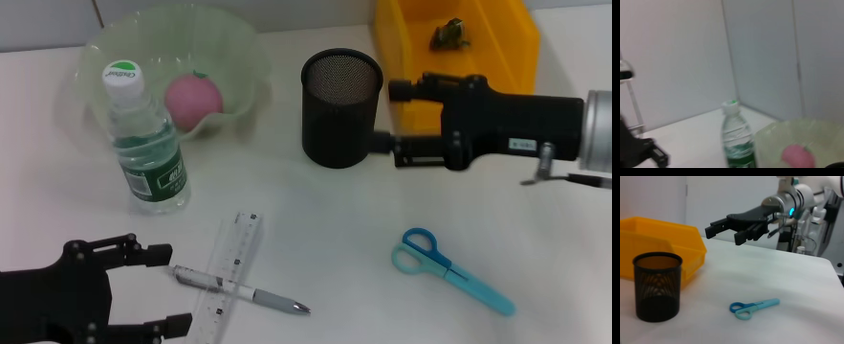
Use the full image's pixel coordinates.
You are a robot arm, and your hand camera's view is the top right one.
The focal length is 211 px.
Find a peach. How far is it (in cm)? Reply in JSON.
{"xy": [796, 156], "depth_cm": 40.2}
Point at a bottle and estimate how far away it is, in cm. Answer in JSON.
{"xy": [735, 137], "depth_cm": 37.3}
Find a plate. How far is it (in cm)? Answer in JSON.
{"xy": [777, 137], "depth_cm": 53.5}
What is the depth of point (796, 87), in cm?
58.4
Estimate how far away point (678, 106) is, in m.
0.835
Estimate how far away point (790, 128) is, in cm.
54.9
